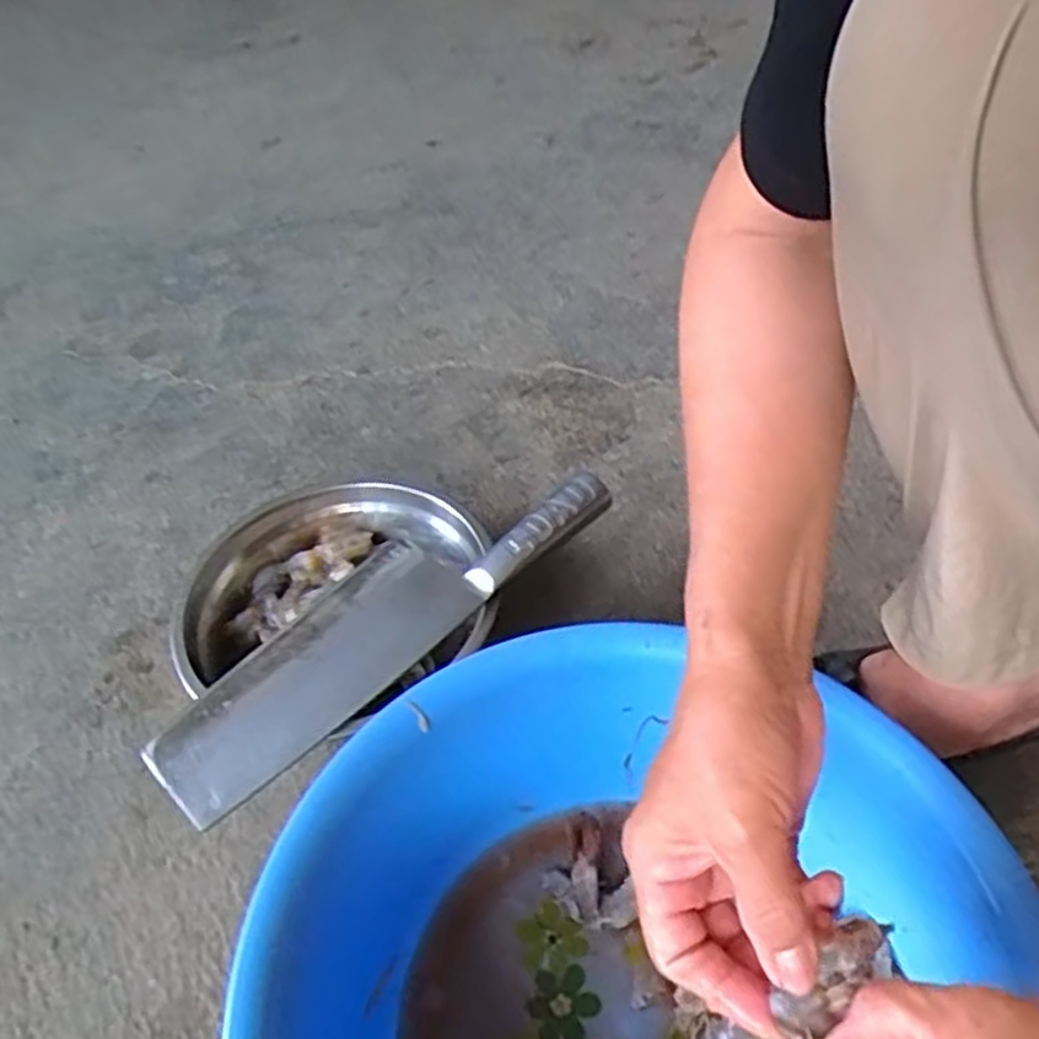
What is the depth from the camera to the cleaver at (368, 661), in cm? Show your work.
Edge pixels: (177, 806), (586, 473)
Physical span across the view ~ 33.0 cm
Span in the image = sqrt((586 - 177)**2 + (806 - 473)**2) = 527 px
Focal length ~ 850 px
Distance = focal length * physical span / span in the image = 850 * 33.0 / 527 = 53.2 cm
